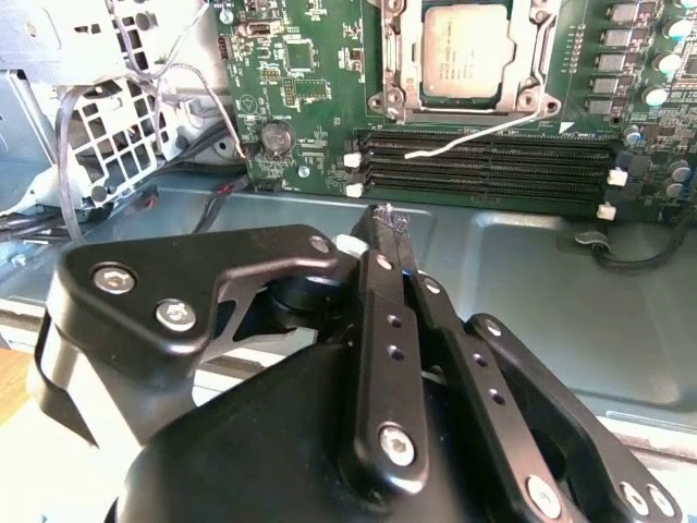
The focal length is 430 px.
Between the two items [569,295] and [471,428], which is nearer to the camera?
[471,428]

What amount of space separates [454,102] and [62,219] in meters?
0.241

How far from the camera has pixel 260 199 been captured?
0.994 feet

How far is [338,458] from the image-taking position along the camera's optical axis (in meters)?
0.065

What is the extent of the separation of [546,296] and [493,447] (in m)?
0.161

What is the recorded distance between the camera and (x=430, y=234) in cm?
25.5

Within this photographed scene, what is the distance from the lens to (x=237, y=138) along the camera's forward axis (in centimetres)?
27.0

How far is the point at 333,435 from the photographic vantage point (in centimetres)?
6.9

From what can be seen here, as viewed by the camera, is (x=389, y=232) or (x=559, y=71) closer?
(x=389, y=232)

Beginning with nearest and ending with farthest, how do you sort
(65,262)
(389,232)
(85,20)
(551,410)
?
(65,262) → (551,410) → (389,232) → (85,20)

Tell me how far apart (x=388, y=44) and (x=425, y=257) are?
11.5 centimetres

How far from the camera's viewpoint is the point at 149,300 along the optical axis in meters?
0.073

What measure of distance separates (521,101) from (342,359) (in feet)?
0.628

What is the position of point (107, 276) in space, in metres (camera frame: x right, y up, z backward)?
(-0.041, -0.003, -0.074)

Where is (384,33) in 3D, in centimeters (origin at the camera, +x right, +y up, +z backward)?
(1.9, 11.7, -22.2)

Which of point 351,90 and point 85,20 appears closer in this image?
point 85,20

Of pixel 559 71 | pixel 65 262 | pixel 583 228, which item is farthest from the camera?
pixel 583 228

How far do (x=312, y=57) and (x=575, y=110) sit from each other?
0.146 meters

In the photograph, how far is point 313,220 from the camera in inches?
11.04

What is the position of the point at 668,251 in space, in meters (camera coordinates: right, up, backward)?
(0.161, 0.004, -0.214)

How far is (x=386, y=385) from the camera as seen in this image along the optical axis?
0.240ft

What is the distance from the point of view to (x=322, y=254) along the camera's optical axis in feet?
0.364

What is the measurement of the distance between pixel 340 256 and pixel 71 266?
66 millimetres
